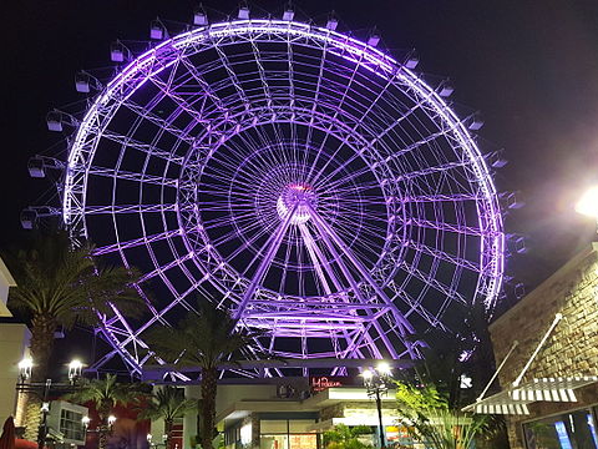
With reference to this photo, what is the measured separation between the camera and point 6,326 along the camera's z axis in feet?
85.5

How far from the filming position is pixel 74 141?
2449 centimetres

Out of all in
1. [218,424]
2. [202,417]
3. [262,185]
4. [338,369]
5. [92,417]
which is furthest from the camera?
[92,417]

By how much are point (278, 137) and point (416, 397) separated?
1225cm

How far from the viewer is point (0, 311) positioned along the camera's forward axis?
8583mm

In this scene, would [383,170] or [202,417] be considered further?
[383,170]

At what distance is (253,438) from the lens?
3083 centimetres

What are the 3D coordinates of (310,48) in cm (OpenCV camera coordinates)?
(51, -763, 2791)

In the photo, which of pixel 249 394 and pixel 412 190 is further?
pixel 249 394

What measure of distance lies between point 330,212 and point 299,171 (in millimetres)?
2258

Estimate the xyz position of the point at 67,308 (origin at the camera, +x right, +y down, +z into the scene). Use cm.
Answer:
(-699, 254, 1925)

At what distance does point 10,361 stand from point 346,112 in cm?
1777

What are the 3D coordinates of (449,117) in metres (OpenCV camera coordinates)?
(6.54, -4.65, 28.37)

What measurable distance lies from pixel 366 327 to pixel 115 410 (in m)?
34.4

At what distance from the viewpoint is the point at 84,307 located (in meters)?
20.0

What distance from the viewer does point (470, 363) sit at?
1080 inches

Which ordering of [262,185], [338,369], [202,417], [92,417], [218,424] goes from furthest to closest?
[92,417]
[218,424]
[338,369]
[262,185]
[202,417]

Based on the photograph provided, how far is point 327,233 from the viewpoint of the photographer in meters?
28.1

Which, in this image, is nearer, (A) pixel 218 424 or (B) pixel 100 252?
(B) pixel 100 252

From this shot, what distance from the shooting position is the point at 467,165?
2911 cm

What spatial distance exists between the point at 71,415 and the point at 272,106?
3012 centimetres

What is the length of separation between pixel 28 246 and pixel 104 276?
8.26ft

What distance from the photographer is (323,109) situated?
1149 inches
